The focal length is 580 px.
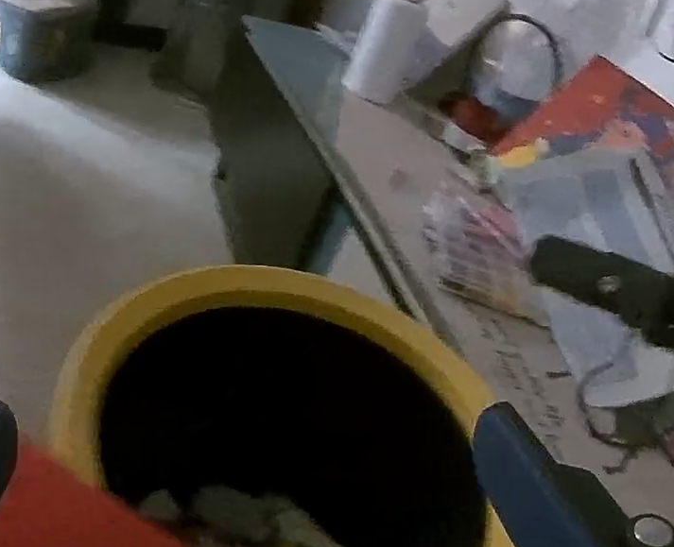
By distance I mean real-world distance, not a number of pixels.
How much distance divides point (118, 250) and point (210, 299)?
85.0 cm

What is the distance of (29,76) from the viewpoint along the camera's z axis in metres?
1.497

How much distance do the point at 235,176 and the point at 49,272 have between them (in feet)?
1.376

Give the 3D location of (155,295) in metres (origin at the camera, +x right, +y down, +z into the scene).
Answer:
(-0.107, 0.013, 0.332)

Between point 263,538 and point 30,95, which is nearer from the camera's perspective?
point 263,538

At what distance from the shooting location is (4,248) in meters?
0.997

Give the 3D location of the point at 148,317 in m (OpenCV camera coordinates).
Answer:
(-0.107, 0.026, 0.320)

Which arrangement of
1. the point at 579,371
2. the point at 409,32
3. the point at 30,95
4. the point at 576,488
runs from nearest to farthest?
the point at 576,488 → the point at 579,371 → the point at 409,32 → the point at 30,95

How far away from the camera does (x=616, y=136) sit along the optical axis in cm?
77.0

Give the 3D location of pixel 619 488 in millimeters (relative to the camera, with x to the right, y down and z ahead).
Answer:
(272, 201, 474)

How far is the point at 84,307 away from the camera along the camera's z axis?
97.4 centimetres

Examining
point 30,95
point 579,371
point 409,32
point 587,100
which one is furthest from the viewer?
point 30,95

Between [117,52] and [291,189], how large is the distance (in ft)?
4.571

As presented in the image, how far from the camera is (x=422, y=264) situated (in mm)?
636

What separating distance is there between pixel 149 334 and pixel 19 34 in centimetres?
154.9

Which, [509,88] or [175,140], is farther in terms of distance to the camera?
[175,140]

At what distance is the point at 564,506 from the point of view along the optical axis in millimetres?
81

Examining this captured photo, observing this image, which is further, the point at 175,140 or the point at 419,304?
the point at 175,140

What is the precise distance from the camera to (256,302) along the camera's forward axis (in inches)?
14.97

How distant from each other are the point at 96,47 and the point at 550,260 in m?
2.038

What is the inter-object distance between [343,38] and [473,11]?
0.327 m

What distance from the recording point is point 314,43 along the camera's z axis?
1.201m

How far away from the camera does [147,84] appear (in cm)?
177.8
